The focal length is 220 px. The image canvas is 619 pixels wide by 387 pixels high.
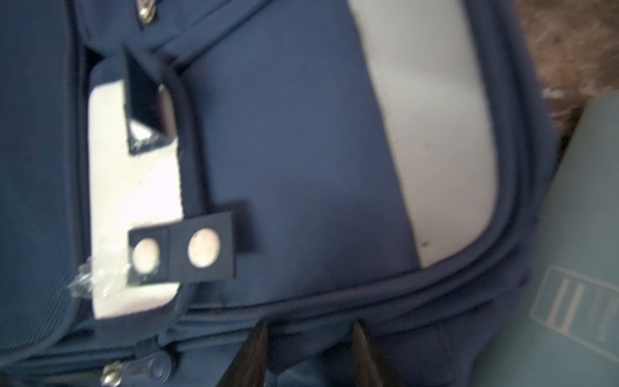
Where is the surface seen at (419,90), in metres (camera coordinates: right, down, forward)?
(0.047, -0.040, 0.090)

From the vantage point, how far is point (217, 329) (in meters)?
0.098

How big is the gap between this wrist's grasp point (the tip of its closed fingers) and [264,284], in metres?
0.022

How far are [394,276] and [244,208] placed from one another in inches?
2.73

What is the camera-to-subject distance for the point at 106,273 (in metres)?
0.100

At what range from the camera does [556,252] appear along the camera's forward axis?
0.092 m

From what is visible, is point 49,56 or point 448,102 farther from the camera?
point 49,56

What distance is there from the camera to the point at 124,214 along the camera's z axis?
0.102 m

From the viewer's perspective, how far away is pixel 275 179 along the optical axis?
95mm

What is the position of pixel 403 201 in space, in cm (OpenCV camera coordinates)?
(4.1, 0.3, 9.2)

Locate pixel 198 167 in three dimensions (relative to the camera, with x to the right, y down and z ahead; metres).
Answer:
(-0.049, -0.011, 0.098)

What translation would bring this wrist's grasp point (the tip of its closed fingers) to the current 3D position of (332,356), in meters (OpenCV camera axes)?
(0.012, 0.016, 0.000)

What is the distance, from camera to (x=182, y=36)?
0.345 feet

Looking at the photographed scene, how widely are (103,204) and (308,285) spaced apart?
4.13 inches

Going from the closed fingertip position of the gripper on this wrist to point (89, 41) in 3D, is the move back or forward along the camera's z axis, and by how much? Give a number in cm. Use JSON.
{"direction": "forward", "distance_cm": 2.3}

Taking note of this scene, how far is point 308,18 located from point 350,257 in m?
0.099

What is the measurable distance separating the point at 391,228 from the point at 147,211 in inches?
4.30

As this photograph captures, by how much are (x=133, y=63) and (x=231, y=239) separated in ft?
0.266

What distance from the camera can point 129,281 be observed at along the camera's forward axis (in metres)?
0.097

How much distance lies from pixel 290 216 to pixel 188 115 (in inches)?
2.48

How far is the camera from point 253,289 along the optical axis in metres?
0.096

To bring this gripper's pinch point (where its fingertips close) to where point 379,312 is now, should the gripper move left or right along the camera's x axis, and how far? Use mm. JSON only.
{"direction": "right", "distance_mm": 31}

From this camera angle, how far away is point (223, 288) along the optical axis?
9.9 centimetres

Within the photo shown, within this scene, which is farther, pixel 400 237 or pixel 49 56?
pixel 49 56
